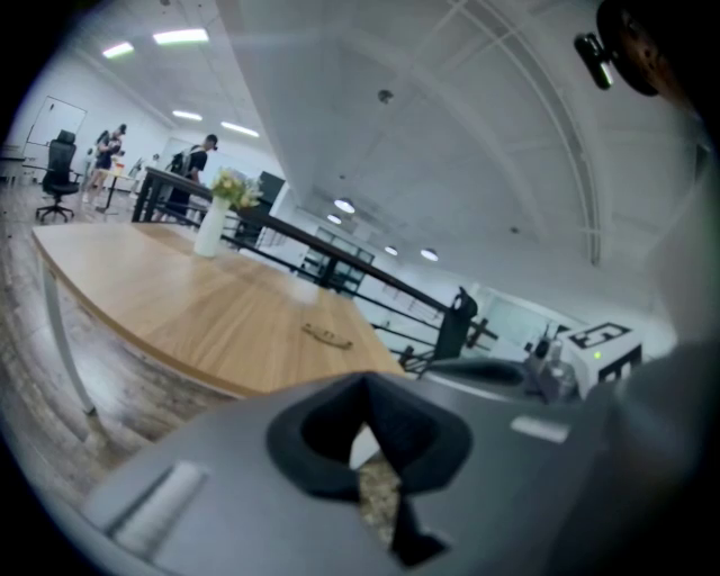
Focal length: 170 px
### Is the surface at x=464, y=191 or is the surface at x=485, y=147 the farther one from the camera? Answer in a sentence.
Of the pair the surface at x=464, y=191 and the surface at x=485, y=147, the one farther out is the surface at x=464, y=191.

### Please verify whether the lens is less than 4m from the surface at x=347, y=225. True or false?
false

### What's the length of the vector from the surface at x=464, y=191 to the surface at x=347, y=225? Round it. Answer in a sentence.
The surface at x=347, y=225 lies at a distance from the surface at x=464, y=191 of about 4.6m.

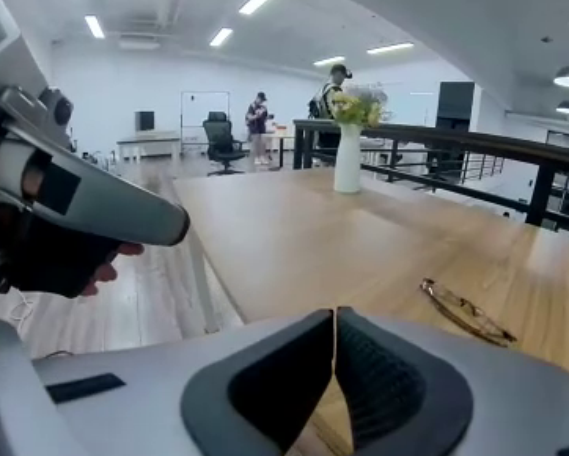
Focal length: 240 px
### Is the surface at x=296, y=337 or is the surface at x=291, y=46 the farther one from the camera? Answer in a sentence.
Of the pair the surface at x=296, y=337 and the surface at x=291, y=46, the one farther out is the surface at x=291, y=46.

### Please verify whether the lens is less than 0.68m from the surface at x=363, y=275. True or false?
true

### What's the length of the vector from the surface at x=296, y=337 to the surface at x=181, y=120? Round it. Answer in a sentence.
The surface at x=181, y=120 lies at a distance from the surface at x=296, y=337 of about 6.2m.

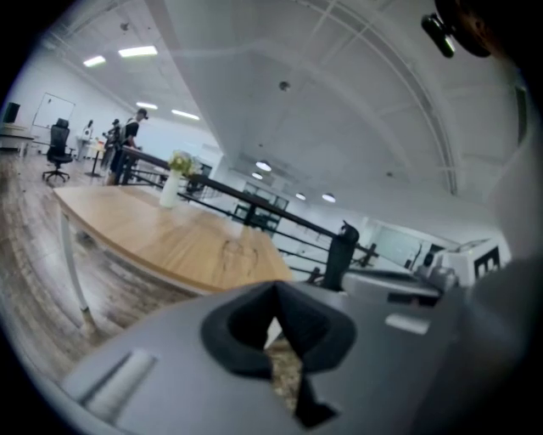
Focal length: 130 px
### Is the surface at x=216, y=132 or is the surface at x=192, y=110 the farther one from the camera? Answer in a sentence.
Of the pair the surface at x=216, y=132 and the surface at x=192, y=110, the one farther out is the surface at x=192, y=110.

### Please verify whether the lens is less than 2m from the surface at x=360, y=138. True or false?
false

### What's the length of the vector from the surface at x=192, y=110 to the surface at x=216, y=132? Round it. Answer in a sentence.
The surface at x=216, y=132 lies at a distance from the surface at x=192, y=110 of about 2.1m.

